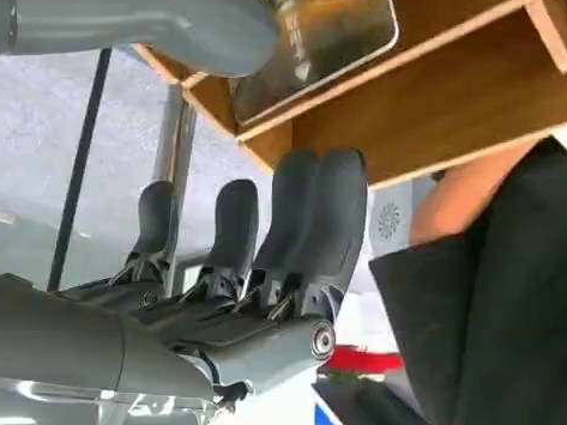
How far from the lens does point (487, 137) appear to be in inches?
5.56

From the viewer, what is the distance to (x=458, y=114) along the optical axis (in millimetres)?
150

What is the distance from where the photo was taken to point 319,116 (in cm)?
19.5

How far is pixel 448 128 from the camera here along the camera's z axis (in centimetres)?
15.1

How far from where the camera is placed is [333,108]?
0.19 m

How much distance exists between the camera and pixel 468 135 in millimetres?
146

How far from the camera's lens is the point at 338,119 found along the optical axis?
187 mm

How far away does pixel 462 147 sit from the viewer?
14.5 cm
